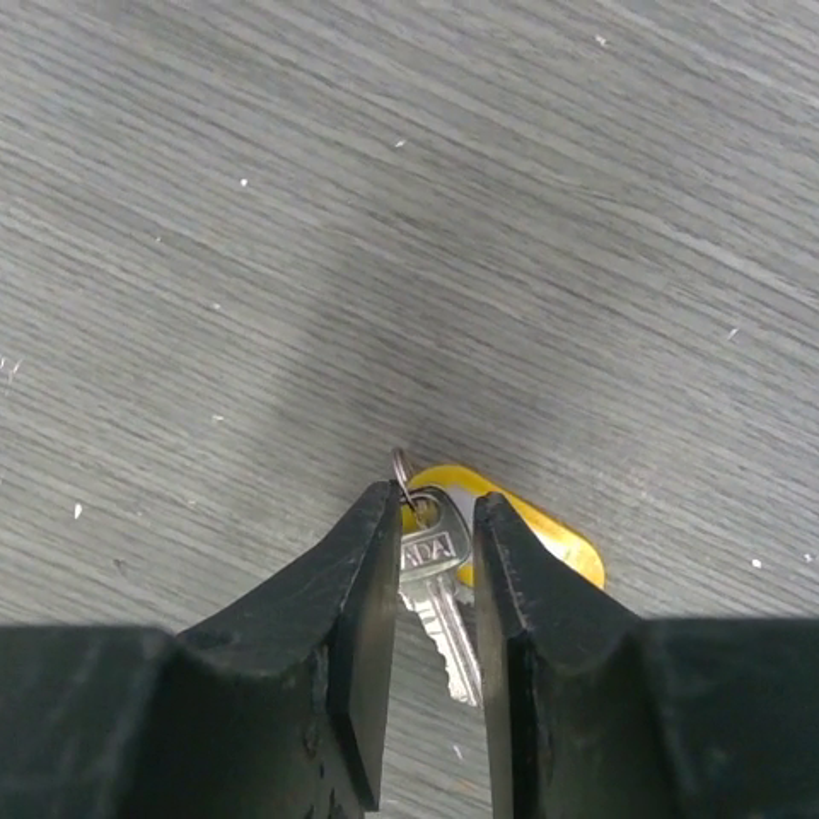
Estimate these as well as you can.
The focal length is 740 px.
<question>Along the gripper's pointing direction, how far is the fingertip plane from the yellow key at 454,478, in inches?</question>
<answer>Roughly 0.3 in.</answer>
